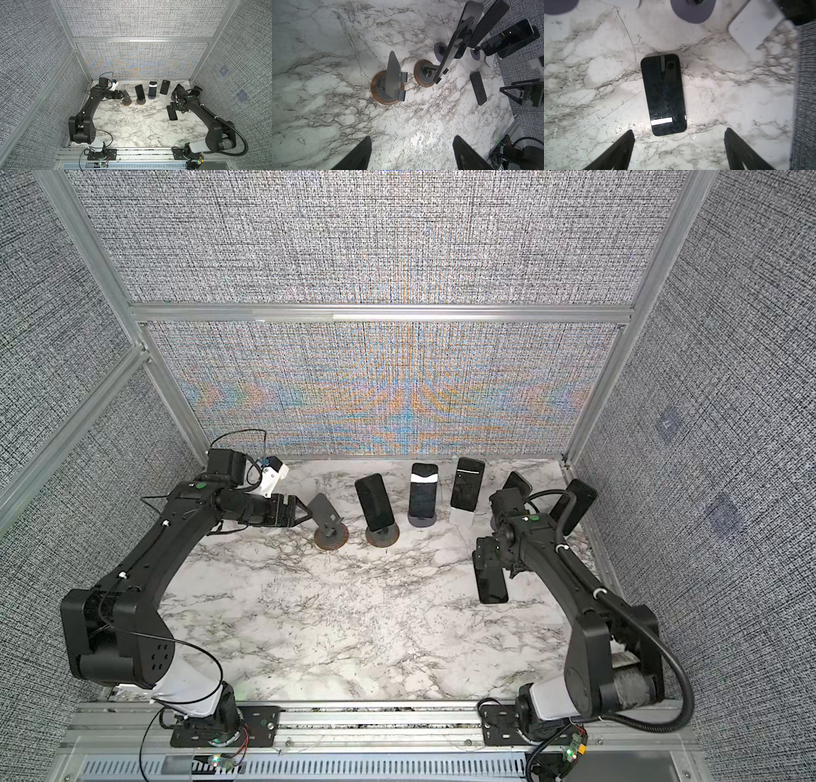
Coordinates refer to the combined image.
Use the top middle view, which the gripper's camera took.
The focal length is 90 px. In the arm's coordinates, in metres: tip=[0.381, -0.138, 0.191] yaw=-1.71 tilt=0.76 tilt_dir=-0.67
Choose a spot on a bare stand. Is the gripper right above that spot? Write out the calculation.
Bare stand: pixel (389, 82)
Where the gripper would land: (381, 118)
Offset right in the image: about -0.010 m (measured parallel to the ground, though from here the point appears right of the landing spot)
Offset up in the image: about 0.067 m
Image right, in the arm's axes = (cos(yaw), sin(yaw)) = (cos(-1.71), sin(-1.71)) = (-0.139, -0.990)
Image up, in the arm's axes = (-sin(yaw), cos(yaw)) = (0.990, -0.139)
Move = offset right * image right + offset up * image up = -0.010 * (-0.139, -0.990) + 0.067 * (0.990, -0.139) = (0.068, 0.001) m
Goal = tip + move = (0.381, -0.138) + (0.068, 0.001) = (0.449, -0.137) m
Length of the move = sqrt(0.068^2 + 0.001^2) = 0.068 m
Lined up (within 0.02 m)? 0.068 >= 0.02, so no
